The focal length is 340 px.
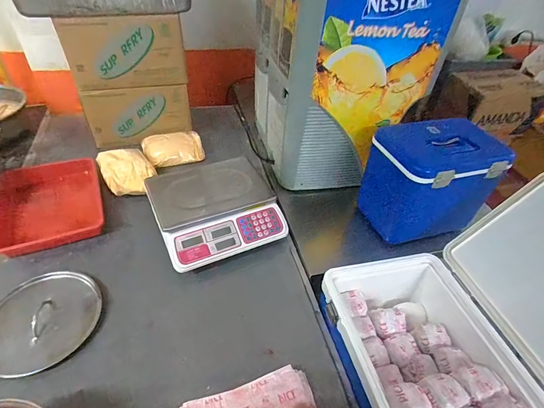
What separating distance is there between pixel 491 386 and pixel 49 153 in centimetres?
147.7

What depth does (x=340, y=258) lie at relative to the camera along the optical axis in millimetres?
1263

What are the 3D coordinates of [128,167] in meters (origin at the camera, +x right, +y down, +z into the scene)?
(-0.467, -0.119, 1.094)

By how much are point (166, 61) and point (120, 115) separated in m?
0.253

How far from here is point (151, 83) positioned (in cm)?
114.2

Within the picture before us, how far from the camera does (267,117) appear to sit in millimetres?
1199

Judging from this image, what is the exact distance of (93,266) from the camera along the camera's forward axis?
858mm

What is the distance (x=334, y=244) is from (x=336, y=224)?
9.1 centimetres

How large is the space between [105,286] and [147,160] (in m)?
0.487

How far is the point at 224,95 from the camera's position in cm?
151.7

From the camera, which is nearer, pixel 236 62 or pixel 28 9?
pixel 28 9

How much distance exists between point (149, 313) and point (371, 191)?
0.729m

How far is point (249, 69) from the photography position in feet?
4.589

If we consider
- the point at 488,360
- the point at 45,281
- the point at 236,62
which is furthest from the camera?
the point at 236,62

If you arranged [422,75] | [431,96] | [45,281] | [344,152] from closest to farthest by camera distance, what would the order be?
[45,281] < [422,75] < [344,152] < [431,96]

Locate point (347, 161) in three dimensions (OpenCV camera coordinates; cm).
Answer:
(23.6, -13.3, 105.4)

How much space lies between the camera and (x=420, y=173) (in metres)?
0.801

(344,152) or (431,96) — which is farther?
(431,96)

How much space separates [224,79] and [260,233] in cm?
86.2

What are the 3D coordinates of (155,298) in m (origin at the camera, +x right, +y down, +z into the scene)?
(-0.280, 0.228, 0.807)

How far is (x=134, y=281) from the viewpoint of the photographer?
32.73 inches

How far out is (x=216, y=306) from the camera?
810mm

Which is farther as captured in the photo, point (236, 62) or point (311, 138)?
point (236, 62)
